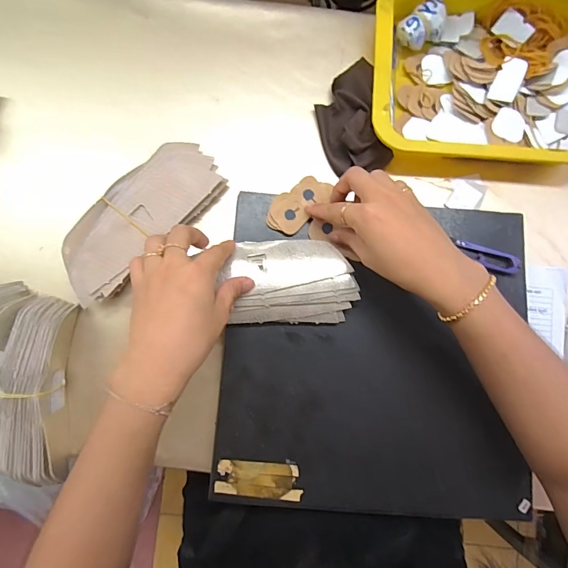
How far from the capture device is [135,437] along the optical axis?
0.871 feet

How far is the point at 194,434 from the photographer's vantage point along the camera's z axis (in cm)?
38.2

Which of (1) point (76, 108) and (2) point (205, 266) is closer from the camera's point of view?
(2) point (205, 266)

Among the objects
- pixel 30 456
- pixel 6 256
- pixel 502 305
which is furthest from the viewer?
pixel 6 256

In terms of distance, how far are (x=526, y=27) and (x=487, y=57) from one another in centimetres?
5.2

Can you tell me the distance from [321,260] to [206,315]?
130mm

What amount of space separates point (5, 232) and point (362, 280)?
385 mm

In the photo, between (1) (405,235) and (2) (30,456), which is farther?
(2) (30,456)

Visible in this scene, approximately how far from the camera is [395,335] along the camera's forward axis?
0.390 meters

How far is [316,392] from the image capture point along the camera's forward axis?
1.219ft

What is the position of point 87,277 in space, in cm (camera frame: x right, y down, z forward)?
(-19.3, -0.6, 37.4)

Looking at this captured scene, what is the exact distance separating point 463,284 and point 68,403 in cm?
38.7

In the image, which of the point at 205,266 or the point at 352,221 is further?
the point at 352,221

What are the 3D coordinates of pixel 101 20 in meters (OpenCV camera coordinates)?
(-0.208, -0.300, 0.432)

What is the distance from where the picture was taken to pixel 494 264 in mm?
388

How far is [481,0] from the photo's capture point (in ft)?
1.378

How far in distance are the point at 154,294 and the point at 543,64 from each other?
18.53 inches

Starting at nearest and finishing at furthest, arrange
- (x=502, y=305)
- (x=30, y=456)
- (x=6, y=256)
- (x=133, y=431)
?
1. (x=133, y=431)
2. (x=502, y=305)
3. (x=30, y=456)
4. (x=6, y=256)

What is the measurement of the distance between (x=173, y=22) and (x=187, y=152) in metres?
0.164

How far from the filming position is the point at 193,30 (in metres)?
0.433

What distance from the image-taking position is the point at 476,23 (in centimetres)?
43.5

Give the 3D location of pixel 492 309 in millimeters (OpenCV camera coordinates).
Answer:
(159, 20, 290)

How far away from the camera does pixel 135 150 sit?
42.8 centimetres
